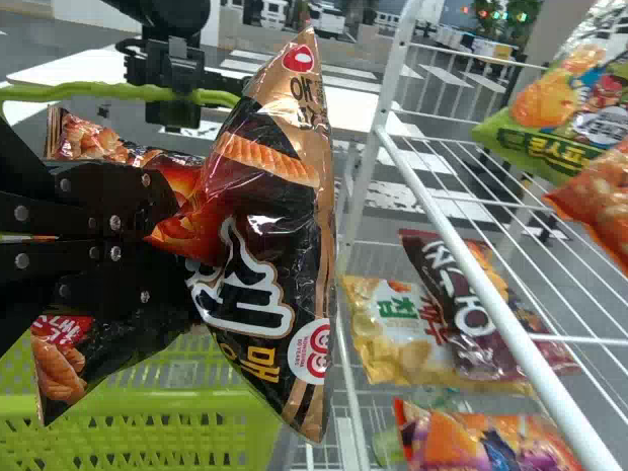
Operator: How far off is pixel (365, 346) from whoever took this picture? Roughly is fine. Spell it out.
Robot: forty-nine centimetres
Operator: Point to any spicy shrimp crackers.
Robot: (284, 223)
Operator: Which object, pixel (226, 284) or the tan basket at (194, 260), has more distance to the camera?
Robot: not in view
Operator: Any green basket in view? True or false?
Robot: true
